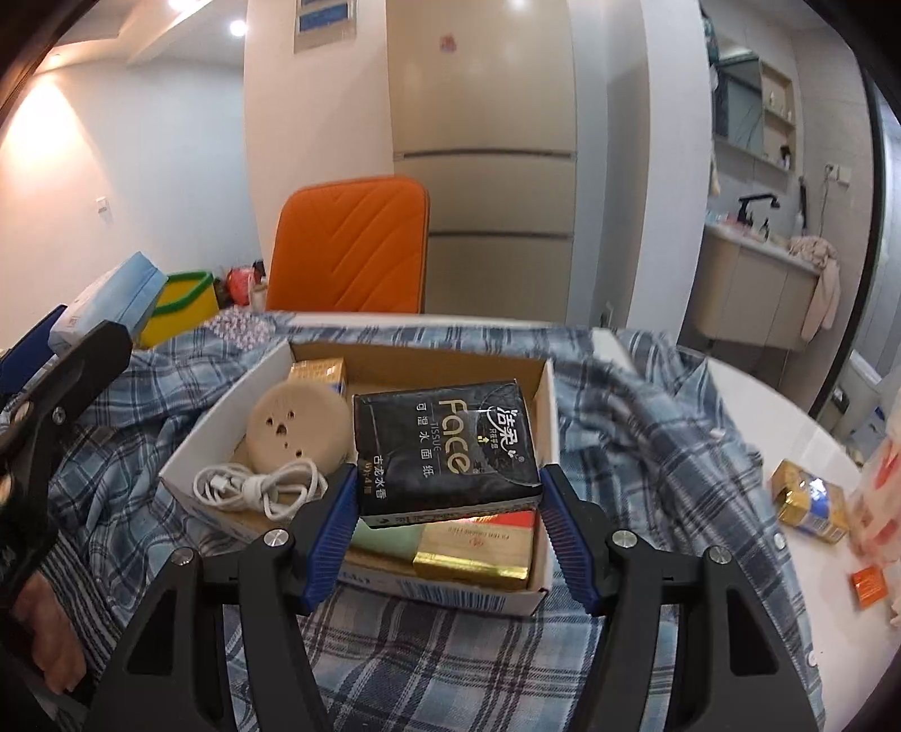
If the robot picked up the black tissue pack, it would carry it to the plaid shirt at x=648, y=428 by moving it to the right in the frame.
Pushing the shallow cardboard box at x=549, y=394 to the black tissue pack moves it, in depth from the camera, closer
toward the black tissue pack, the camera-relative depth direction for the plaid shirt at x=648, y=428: closer
